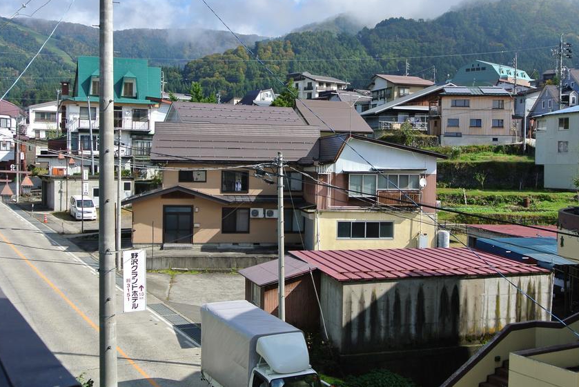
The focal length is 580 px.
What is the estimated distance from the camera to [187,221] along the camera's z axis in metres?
31.5

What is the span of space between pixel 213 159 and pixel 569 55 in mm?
41892

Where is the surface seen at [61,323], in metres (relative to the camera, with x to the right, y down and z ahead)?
(-7.54, 4.32, 19.71)

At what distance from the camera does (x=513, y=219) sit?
33.6 metres

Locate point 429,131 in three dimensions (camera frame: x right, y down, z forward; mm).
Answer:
(14254, -6322, 58688)

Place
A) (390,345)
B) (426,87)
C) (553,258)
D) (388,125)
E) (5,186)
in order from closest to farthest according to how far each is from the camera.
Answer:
(390,345) < (553,258) < (5,186) < (388,125) < (426,87)

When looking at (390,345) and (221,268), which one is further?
(221,268)

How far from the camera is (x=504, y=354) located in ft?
49.5

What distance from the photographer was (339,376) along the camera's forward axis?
1690 cm

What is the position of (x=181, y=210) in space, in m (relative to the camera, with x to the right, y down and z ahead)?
(-5.74, 0.88, 31.37)

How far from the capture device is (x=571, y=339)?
14562mm

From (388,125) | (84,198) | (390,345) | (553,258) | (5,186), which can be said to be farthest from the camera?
(388,125)

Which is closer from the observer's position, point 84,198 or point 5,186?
point 84,198

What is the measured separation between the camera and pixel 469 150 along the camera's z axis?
167 ft

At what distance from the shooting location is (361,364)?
17.2 m

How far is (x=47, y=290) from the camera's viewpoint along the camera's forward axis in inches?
933

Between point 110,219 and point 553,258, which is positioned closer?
point 110,219

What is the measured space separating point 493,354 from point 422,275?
3.58m

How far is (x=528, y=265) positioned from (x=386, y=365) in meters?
5.88

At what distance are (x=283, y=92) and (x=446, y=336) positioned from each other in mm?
49309

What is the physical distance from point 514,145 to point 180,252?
34.1 metres

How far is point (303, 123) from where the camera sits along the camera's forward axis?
124 ft

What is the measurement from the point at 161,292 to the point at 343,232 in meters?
9.47
